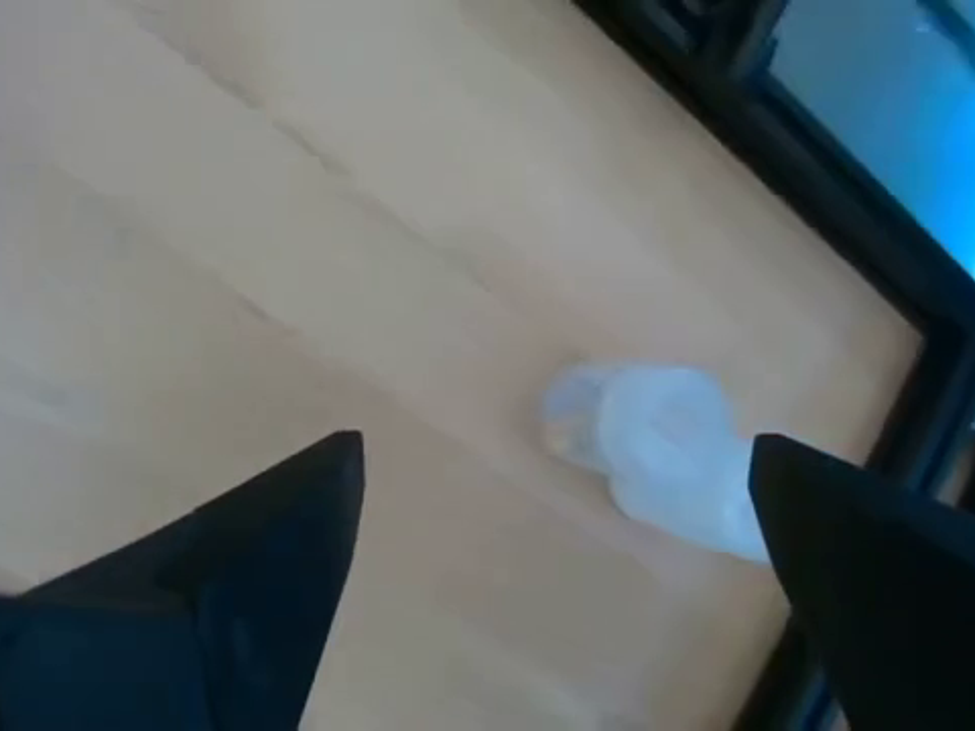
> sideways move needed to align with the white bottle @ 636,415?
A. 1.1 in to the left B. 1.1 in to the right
B. 1.1 in to the right
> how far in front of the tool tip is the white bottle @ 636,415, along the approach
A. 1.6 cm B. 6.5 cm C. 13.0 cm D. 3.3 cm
B. 6.5 cm
